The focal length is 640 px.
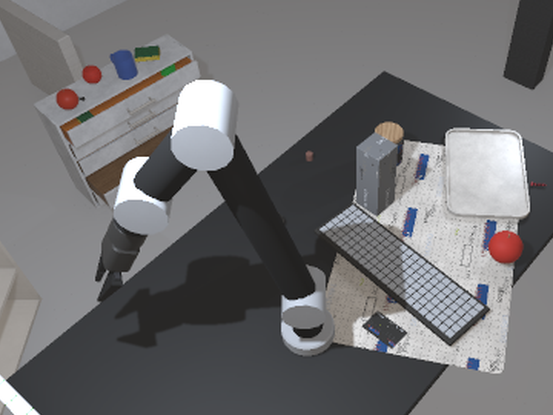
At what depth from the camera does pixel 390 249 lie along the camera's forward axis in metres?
1.485

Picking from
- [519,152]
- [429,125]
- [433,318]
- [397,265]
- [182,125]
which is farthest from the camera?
[429,125]

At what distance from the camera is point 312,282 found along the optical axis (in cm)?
122.9

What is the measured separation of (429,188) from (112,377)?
34.49 inches

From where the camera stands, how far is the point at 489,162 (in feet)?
5.441

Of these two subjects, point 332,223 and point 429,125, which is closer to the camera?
point 332,223

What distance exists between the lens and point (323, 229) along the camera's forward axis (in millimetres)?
1545

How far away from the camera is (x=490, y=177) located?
1.622 metres

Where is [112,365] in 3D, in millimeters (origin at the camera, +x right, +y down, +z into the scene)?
(-345, 335, 1380)

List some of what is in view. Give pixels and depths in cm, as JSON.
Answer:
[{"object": "keyboard", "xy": [403, 274], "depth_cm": 143.5}, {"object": "tray", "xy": [486, 174], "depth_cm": 163.1}, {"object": "box", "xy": [375, 172], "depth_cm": 147.4}, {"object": "card", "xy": [384, 329], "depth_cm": 136.3}]

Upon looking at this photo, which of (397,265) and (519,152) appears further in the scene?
(519,152)

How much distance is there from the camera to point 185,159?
939mm

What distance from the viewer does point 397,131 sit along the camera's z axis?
64.11 inches

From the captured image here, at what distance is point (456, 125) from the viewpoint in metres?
1.767

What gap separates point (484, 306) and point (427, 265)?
0.529 feet

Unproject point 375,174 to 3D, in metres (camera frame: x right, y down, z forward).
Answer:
(0.229, -0.075, 1.478)

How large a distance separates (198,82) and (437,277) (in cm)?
74.1

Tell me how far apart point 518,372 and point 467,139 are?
976 millimetres
